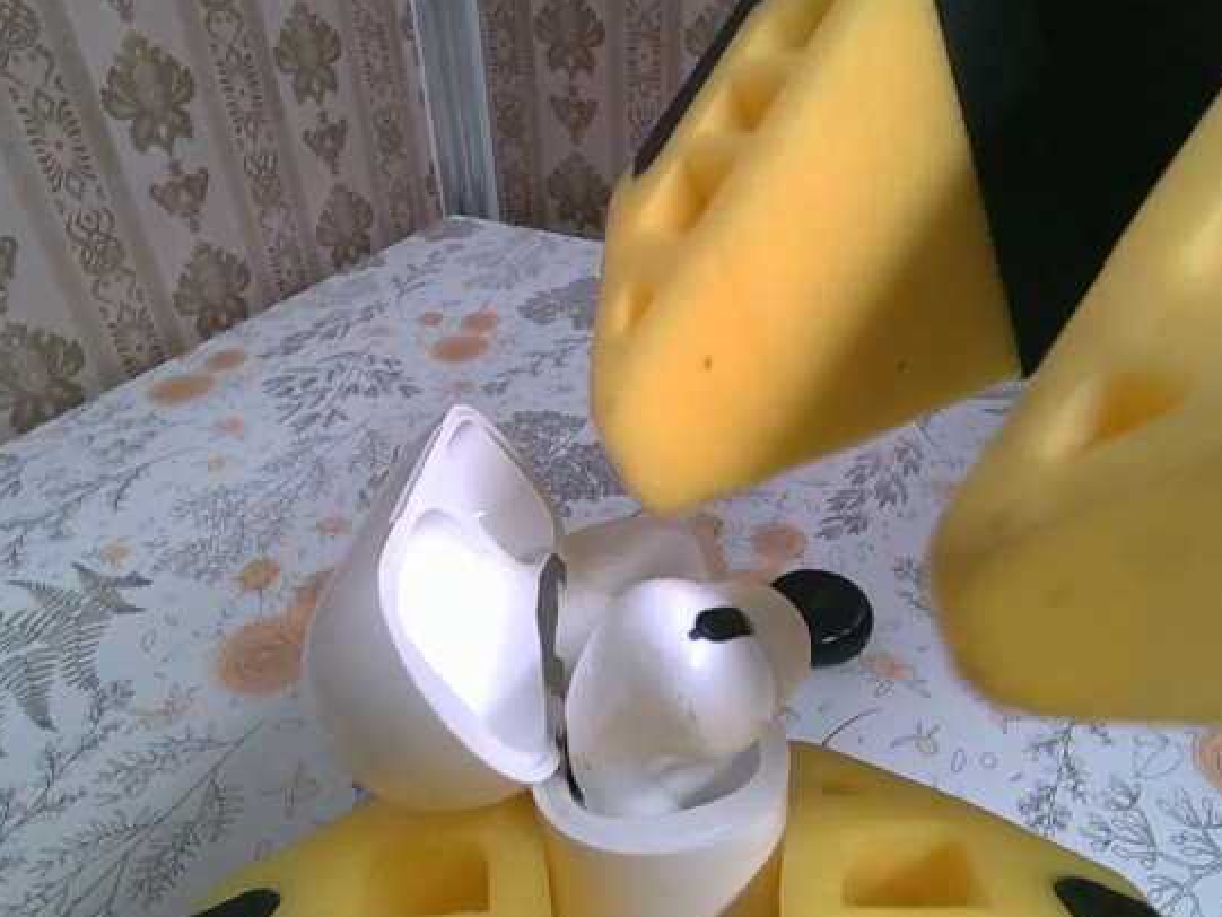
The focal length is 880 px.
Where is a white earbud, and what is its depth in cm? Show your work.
Location: (690, 667)
Opposite edges: (589, 811), (748, 583)
Apparent size = sqrt((748 - 589)^2 + (811 - 583)^2) = 278 px
True size: about 2.1 cm
Distance from the camera = focal length * true size / apparent size = 880 * 2.1 / 278 = 6.6 cm
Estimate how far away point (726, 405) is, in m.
0.090
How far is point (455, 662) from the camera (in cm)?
6.6
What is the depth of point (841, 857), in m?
0.065
